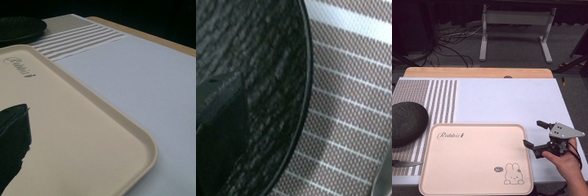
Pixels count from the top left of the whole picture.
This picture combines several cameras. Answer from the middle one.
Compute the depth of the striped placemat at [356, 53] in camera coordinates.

Maybe 6.2in.

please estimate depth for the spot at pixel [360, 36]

Roughly 6.2in from the viewpoint.

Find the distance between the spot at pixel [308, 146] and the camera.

Approximately 6.4in.

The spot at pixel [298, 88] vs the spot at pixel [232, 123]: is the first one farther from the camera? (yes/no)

Yes.

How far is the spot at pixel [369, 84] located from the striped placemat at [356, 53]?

About 0.8in apart.

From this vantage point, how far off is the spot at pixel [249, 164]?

Looks like 6.2in.

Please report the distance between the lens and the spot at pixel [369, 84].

I'd say 6.0in.

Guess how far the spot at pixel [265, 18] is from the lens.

The camera is 6.3in from the spot at pixel [265, 18].

